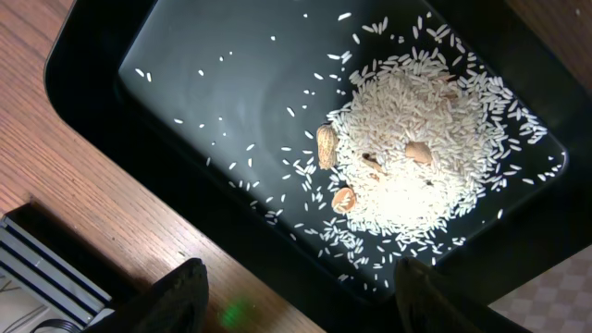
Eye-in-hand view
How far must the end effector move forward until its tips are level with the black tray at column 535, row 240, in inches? 2.6 in forward.
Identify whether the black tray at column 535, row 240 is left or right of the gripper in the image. The black tray at column 535, row 240? right.
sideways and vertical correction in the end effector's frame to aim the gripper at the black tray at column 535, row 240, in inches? Move 5.4 in right and 1.6 in down.
